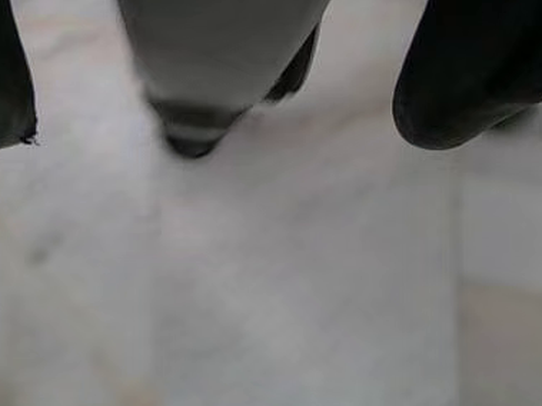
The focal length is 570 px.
Compute the depth of point [455, 400] in camera coordinates. Tell me briefly. Answer: 58.1 centimeters, roughly.
From the camera, how far is point [419, 192]? Tell me briefly. Answer: About 58.2 centimeters.
What distance separates point [351, 199] from the camera? Tell me briefly. Answer: Looks like 57.2 centimeters.
